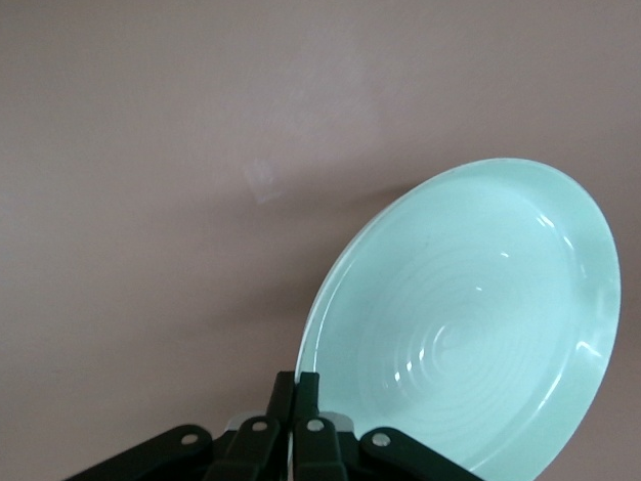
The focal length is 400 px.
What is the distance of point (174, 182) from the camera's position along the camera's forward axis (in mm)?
299

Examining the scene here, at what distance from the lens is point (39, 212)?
30.6cm

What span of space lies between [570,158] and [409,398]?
0.221 meters

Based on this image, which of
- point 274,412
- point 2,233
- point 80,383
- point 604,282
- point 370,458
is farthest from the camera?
point 80,383

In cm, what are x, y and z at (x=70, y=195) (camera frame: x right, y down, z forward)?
(-19.2, -3.4, 30.3)

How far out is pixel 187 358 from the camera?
1.097 ft

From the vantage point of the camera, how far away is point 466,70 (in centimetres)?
27.6

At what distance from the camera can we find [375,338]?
173 mm

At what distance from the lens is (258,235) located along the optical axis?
0.307 m

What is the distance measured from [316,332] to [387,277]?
0.037m

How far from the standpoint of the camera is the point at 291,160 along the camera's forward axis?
0.293 meters

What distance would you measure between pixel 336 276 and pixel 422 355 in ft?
0.211

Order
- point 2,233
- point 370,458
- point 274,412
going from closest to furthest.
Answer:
point 370,458, point 274,412, point 2,233

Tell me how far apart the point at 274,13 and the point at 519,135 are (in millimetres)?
192

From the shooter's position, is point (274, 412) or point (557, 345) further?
point (557, 345)

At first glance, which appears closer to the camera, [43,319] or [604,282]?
[604,282]

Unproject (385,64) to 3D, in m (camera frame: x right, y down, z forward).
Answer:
(0.045, -0.122, 0.276)

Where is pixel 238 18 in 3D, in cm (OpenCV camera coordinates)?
(-5.6, -15.1, 27.1)

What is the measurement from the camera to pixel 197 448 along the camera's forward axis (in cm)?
10.5

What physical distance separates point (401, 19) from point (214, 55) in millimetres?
131

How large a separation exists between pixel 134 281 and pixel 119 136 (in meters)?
0.113

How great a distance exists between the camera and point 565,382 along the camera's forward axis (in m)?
0.204

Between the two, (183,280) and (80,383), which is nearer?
(183,280)
